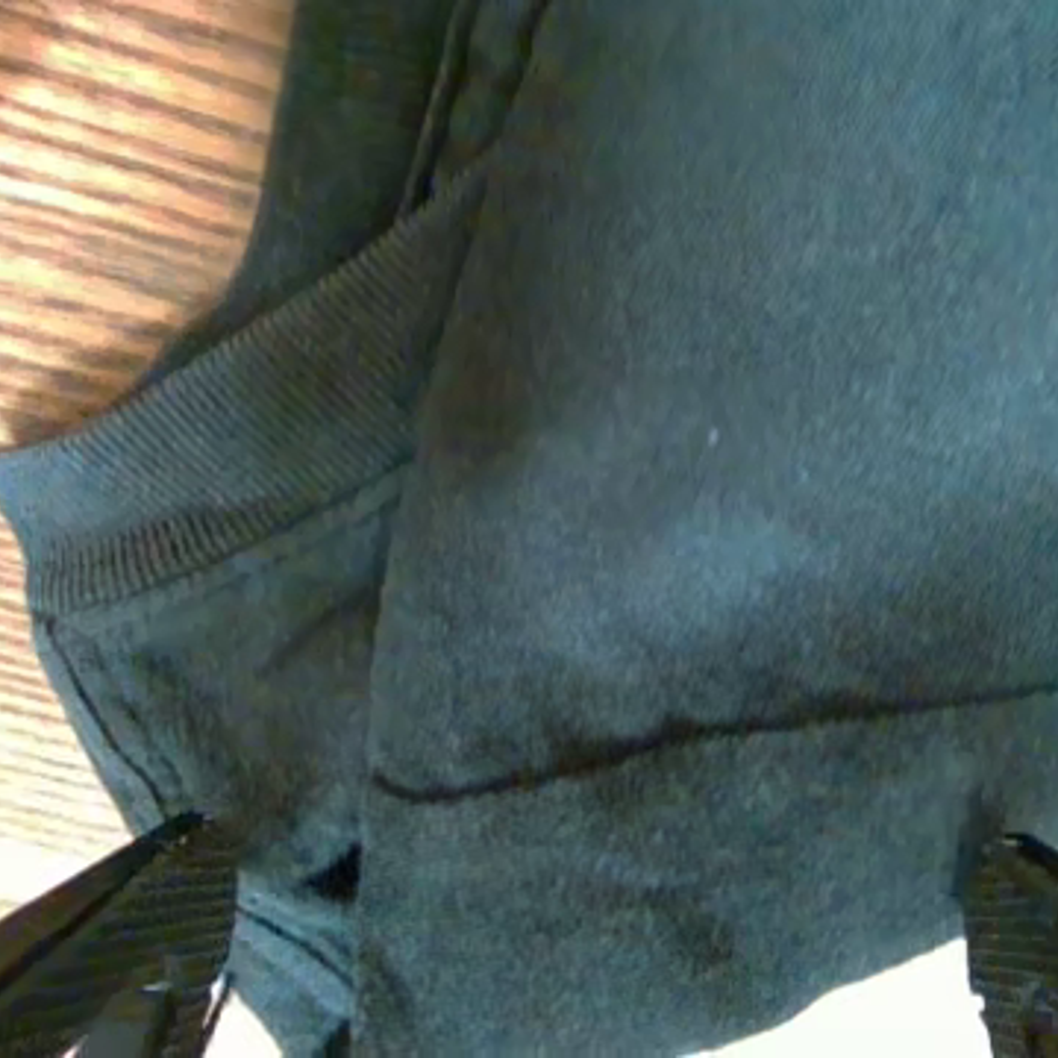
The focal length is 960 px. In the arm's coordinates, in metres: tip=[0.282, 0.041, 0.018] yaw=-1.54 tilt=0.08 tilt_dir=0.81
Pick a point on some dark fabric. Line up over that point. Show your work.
Dark fabric: pixel (877, 465)
Spot straight below the gripper: (603, 830)
Offset right in the image ~ 0.026 m
Offset up in the image ~ 0.038 m
Image right, in the arm's axes = (cos(yaw), sin(yaw)) = (cos(-1.54), sin(-1.54)) = (0.031, -1.000)
Image up, in the arm's axes = (-sin(yaw), cos(yaw)) = (1.000, 0.031)
Move = offset right * image right + offset up * image up = 0.026 * (0.031, -1.000) + 0.038 * (1.000, 0.031) = (0.039, -0.025) m
Goal = tip + move = (0.282, 0.041) + (0.039, -0.025) = (0.321, 0.016) m
Distance to move = sqrt(0.039**2 + (-0.025)**2) = 0.046 m
Lined up before the move (within 0.02 m)? 0.046 >= 0.02, so no
